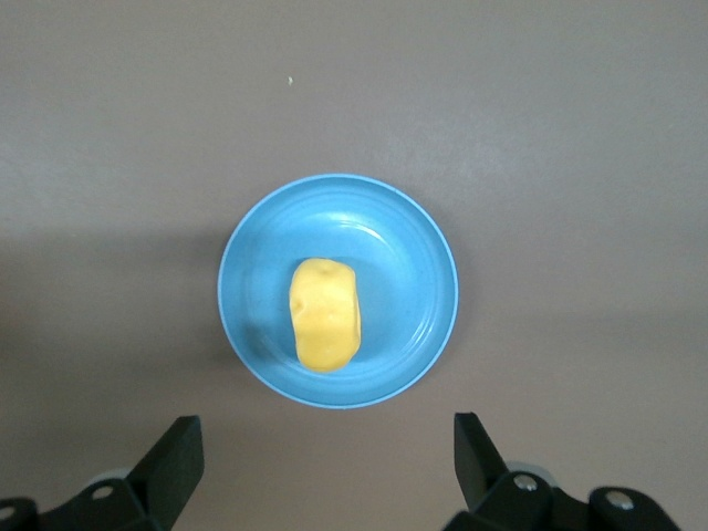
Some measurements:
Question: If we only count the gripper's forward direction, how far is the plate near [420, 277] from the fingertips? A rough figure will do.
Answer: Around 20 cm forward.

Question: If we only count the gripper's forward direction, how far is the potato from the fingertips? A rough figure will do.
Answer: Around 16 cm forward.

Question: How far left or right of the fingertips is the plate? A rough figure will do.
Answer: Around 7 cm to the right.

Question: on the wrist cam picture how far up or down is the plate from where the fingers aim
A rough figure will do.
Answer: Target offset 3 cm up.

Question: In the wrist camera image, what side-to-side and up-down translation aligns the tool tip with the potato? A rough figure will do.
Answer: It needs 1 cm to the left and 1 cm up.

